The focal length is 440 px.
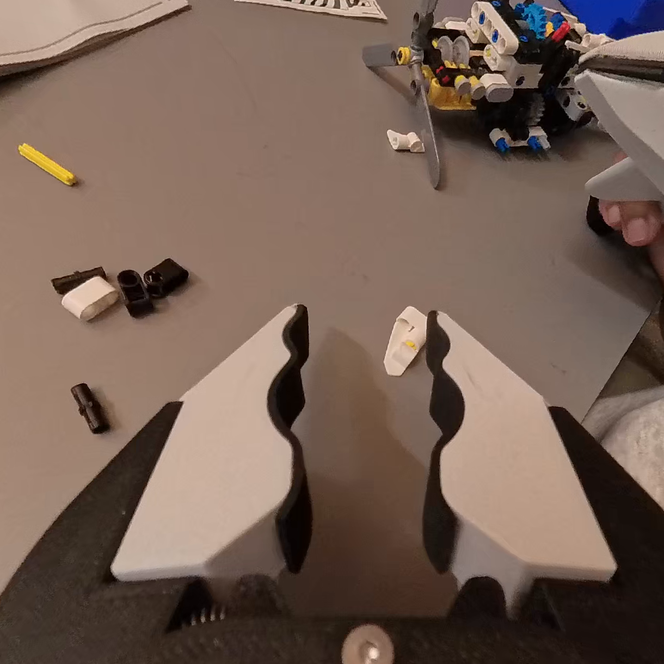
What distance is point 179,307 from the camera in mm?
169

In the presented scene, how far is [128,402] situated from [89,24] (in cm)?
20.0

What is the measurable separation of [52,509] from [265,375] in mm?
76

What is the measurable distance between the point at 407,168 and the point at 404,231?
48 millimetres

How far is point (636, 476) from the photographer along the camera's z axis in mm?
157

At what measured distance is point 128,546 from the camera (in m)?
0.067

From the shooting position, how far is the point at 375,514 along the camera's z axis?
0.467 feet

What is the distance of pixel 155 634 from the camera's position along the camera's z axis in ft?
0.183

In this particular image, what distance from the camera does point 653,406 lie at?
0.582 feet

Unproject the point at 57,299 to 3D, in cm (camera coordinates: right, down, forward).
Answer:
(-9.1, -1.0, 16.1)

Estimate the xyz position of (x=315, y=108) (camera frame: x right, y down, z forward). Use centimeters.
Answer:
(-0.6, -12.2, 25.1)

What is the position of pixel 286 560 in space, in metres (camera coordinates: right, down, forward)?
(-0.007, 0.038, 0.072)

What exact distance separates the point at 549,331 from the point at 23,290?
0.698ft

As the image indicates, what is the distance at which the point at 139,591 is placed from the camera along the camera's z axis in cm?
6.1

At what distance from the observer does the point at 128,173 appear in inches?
7.74

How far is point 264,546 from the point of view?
0.219 feet

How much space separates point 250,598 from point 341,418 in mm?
102
